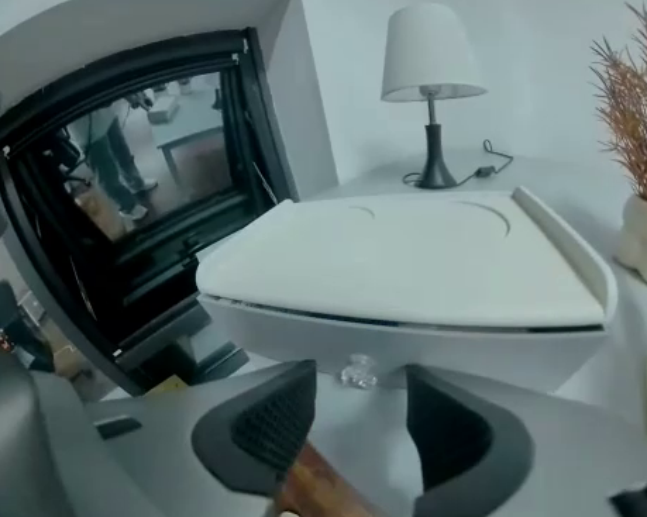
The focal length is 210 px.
**Question:** Work out how far pixel (172, 323) is from the camera's viewpoint.
**Answer:** About 67.4 cm.

**Question:** Work out how far the box at (398, 261) is from the camera's viewpoint.
**Answer:** About 11.5 cm.

**Question:** Work out how far pixel (257, 93) is from the camera's viewpoint.
**Answer:** About 61.9 cm.

**Question:** Work out how far pixel (529, 189) is from the camera's viewpoint.
**Answer:** About 29.5 cm.

**Question:** Work out how far pixel (310, 320) is from the camera's viewpoint.
**Answer:** About 11.1 cm.

